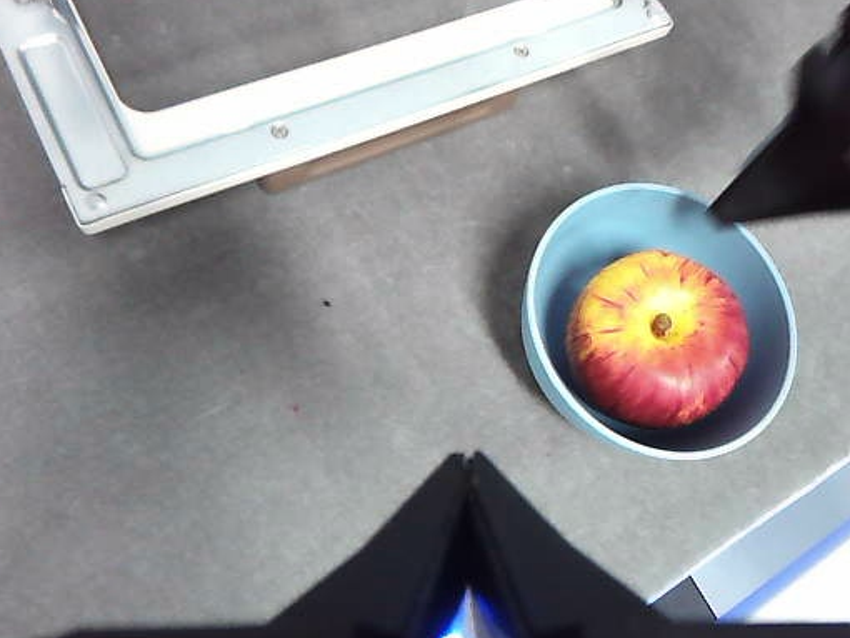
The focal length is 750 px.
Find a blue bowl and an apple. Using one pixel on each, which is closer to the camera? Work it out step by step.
Blue bowl: pixel (625, 219), depth: about 34.7 cm
Apple: pixel (659, 332), depth: about 31.2 cm
Depths: 31.2 < 34.7
Answer: apple
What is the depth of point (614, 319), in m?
0.316
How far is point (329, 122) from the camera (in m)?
0.320
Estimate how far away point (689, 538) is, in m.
0.341
